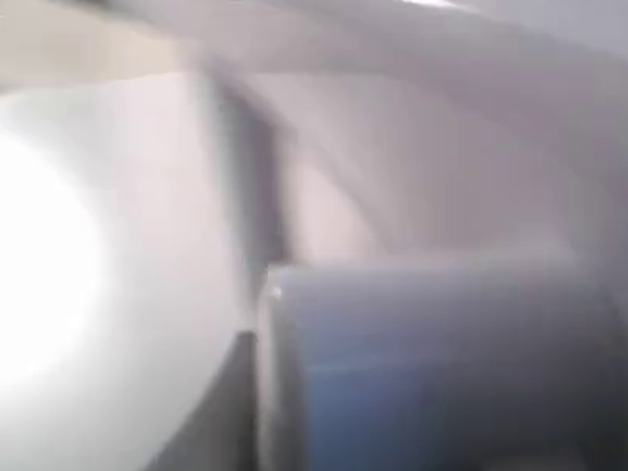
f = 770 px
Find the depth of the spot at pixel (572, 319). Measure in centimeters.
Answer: Estimated at 9.4 cm.
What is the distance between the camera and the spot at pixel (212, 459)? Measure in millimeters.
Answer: It's roughly 85 mm from the lens.
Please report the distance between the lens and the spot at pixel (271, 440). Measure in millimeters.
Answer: Estimated at 87 mm.
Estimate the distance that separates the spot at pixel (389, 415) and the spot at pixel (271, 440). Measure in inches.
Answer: They're about 0.5 in apart.
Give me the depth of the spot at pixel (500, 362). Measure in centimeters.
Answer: About 9.0 cm.
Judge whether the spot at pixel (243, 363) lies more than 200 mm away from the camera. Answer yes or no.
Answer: no
